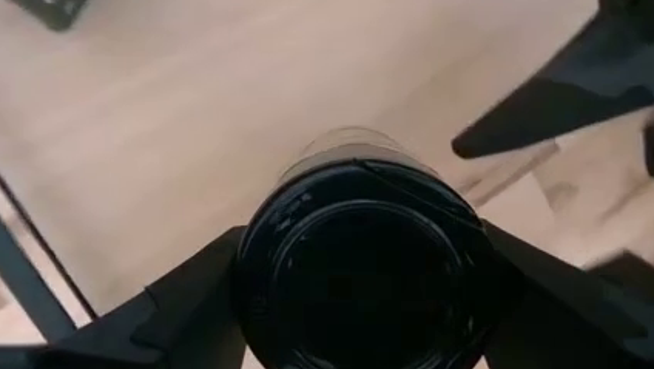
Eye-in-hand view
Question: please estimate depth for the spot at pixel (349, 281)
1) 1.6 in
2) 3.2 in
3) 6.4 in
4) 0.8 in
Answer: 2) 3.2 in

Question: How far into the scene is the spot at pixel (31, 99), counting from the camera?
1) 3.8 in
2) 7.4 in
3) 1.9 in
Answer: 2) 7.4 in

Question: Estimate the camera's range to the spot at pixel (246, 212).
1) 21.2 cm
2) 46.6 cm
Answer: 1) 21.2 cm

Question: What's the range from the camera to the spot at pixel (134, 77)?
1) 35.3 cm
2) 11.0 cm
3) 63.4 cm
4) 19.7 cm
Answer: 4) 19.7 cm

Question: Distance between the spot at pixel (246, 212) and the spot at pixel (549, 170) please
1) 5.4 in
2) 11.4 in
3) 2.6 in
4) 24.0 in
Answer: 2) 11.4 in

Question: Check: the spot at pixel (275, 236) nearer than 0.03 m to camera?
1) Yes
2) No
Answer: 2) No

